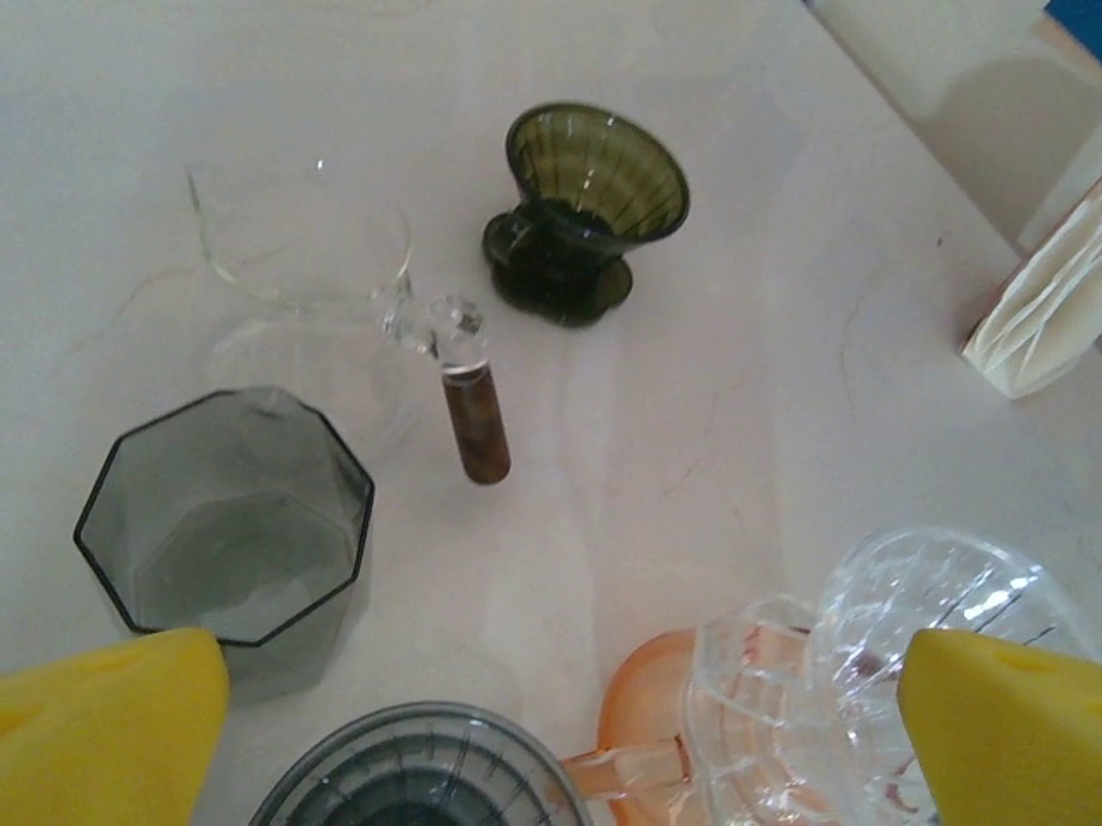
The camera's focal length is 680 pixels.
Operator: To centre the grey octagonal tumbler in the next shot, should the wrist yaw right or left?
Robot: Left.
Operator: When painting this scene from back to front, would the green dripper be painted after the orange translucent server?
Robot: No.
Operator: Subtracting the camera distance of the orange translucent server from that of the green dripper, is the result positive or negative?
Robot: Positive.
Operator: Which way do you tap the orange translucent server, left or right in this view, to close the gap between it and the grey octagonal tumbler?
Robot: Left.
